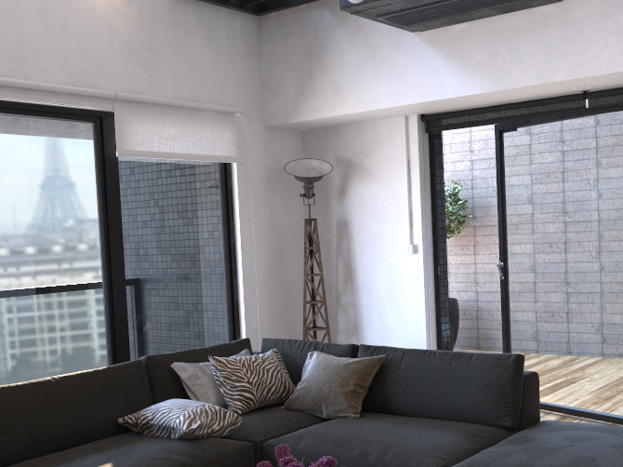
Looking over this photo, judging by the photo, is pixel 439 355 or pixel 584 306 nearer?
pixel 439 355

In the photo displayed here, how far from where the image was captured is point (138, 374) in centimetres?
425

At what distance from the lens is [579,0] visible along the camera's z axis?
429 centimetres

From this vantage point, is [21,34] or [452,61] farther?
[452,61]

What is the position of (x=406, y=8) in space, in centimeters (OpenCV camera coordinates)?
(51, -119, 442)

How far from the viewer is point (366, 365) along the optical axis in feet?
13.8

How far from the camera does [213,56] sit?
5409mm

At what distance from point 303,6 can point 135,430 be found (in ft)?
9.73

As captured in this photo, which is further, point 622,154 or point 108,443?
point 622,154

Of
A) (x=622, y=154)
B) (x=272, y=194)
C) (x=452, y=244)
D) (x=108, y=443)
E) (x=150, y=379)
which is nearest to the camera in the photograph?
(x=108, y=443)

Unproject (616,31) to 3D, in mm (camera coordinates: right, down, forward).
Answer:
(1551, -1026, 4163)

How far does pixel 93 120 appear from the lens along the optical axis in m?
4.77

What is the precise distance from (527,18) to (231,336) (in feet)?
8.94

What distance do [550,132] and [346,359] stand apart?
2.37 metres

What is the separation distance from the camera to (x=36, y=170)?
14.8 feet

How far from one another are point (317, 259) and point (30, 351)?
224 centimetres

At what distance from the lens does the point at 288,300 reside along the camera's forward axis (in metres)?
5.87

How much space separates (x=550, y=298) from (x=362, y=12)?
2.43 metres

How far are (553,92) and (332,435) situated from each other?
94.4 inches

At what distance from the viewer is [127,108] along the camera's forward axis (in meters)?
4.86

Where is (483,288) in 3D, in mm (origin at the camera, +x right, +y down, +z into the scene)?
(1829, 589, 8688)

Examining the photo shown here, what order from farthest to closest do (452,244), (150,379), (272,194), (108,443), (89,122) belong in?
(452,244), (272,194), (89,122), (150,379), (108,443)

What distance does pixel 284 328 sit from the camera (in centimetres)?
583
